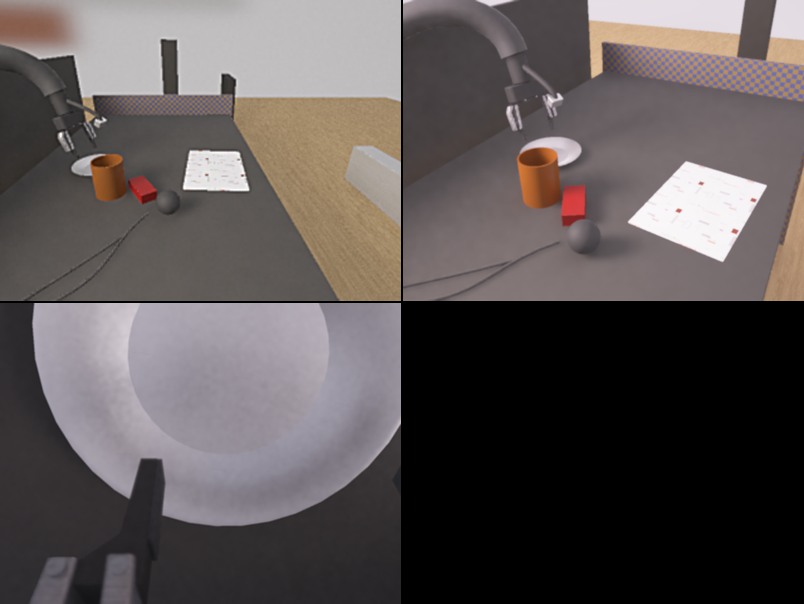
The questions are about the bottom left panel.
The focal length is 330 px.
A string stretched from the spot at column 35, row 333 to the plate at column 231, row 396 would measure 9.1 cm.
The spot at column 289, row 313 lies at roughly 14.8 cm from the camera.
The camera is separated from the plate at column 231, row 396 by 16.5 cm.
Of the spot at column 382, row 408 and the spot at column 266, row 592, the one with the larger depth is the spot at column 266, row 592.
The z-distance from the camera to the spot at column 14, row 347 is 16.3 cm.
